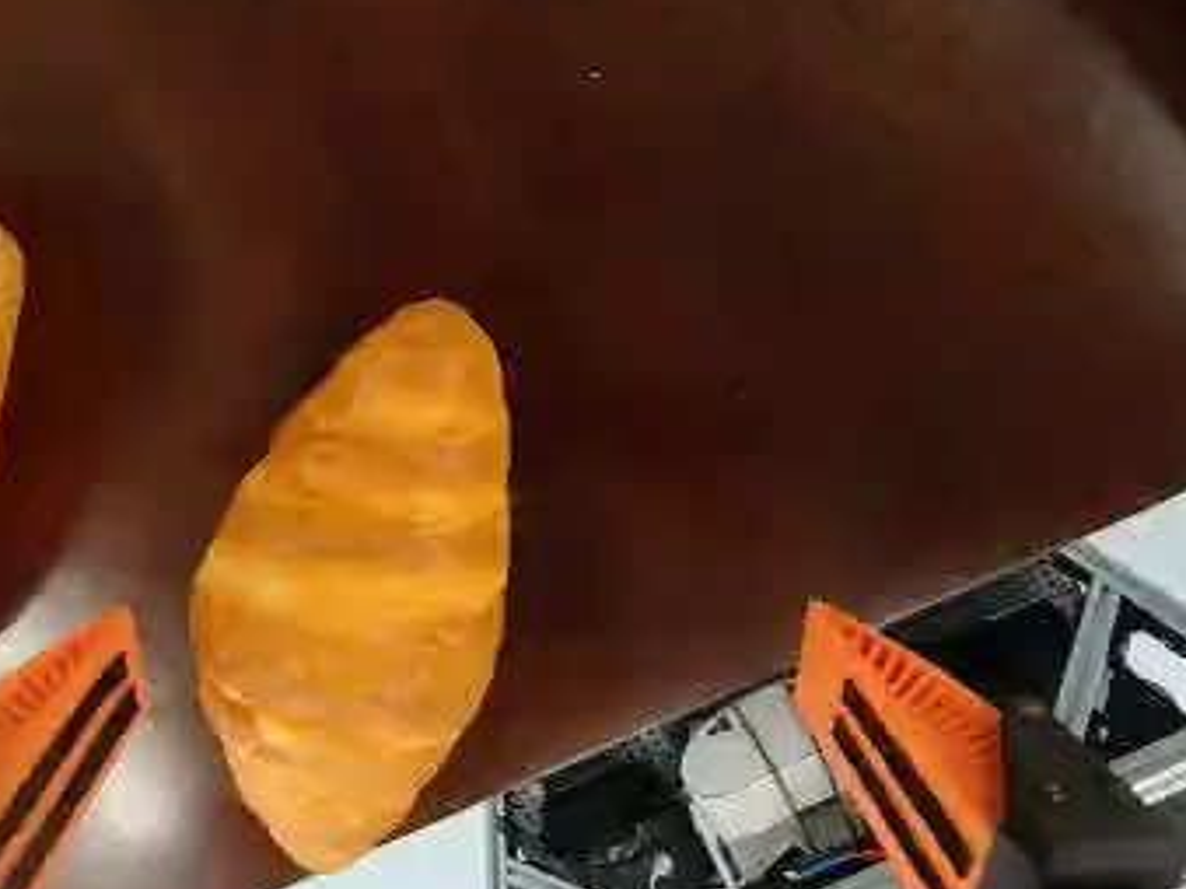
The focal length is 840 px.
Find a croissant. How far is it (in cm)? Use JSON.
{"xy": [355, 565], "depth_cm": 16.1}
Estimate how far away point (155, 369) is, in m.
0.190
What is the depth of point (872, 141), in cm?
17.2
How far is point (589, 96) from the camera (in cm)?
17.0
